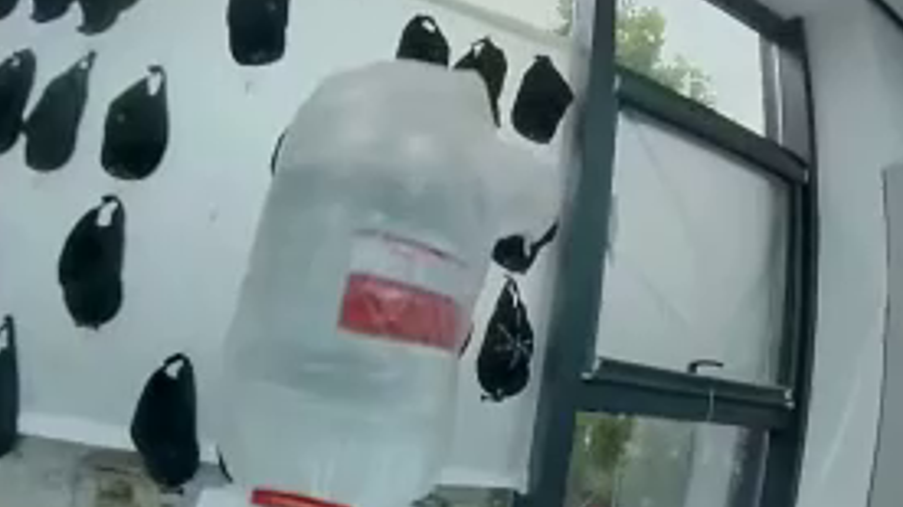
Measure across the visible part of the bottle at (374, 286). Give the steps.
Actual size ~ 23.6 cm
Endpoints: (250, 260), (471, 307)
Apparent size = sqrt((471 - 250)**2 + (307 - 260)**2) = 226 px
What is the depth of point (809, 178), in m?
1.474
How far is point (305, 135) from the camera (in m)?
0.494
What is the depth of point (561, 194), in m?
1.227
